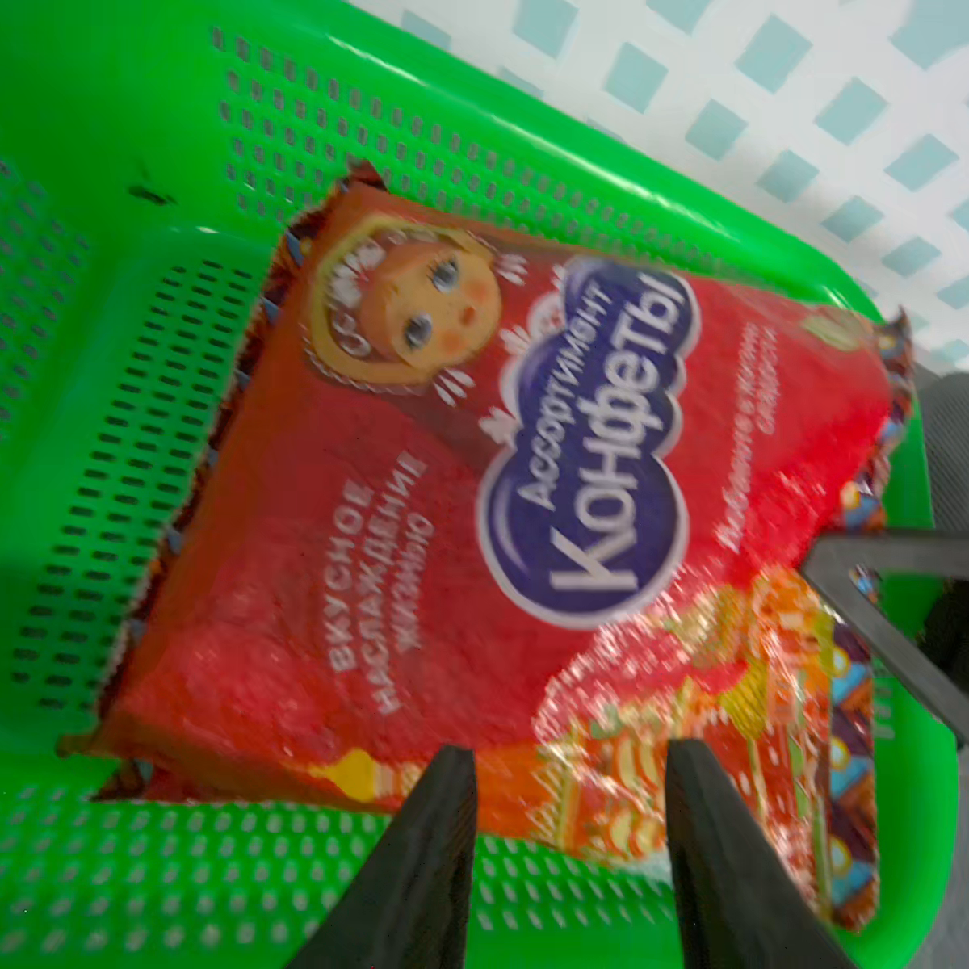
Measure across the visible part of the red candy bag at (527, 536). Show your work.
Physical size ≈ 16.9 cm
Edges: (480, 802), (578, 249)
Apparent size = √((578 - 480)² + (802 - 249)²) = 562 px
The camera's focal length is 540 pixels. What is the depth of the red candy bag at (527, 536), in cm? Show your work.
Depth = focal length × physical size / apparent size = 540 × 16.9 / 562 = 16.2 cm
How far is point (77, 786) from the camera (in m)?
0.163
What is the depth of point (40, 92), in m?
0.175
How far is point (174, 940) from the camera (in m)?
0.129
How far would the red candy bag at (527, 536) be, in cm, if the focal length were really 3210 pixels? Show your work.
Depth = focal length × physical size / apparent size = 3210 × 16.9 / 562 = 96.5 cm
